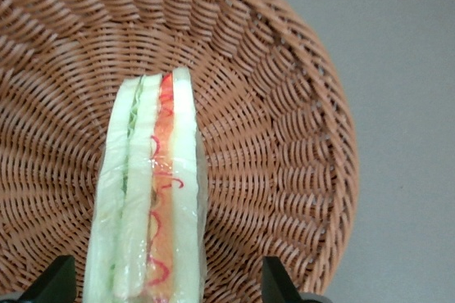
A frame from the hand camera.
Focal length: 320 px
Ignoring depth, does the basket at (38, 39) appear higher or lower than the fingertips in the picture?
higher
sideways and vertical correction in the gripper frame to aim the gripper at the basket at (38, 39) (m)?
0.094 m to the left; 0.123 m up
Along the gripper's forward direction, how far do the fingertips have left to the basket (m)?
0.074 m
